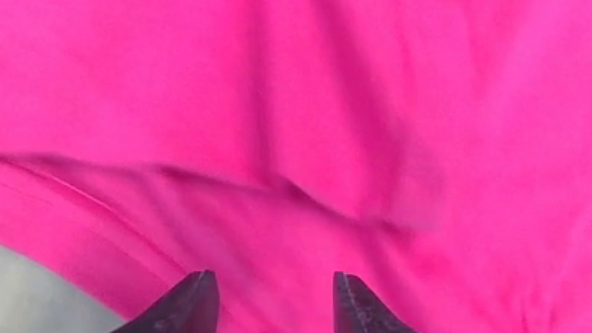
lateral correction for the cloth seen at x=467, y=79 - 6.3 cm right
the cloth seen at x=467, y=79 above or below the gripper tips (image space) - above
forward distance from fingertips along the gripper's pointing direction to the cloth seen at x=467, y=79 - 7.8 cm
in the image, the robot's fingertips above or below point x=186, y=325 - above
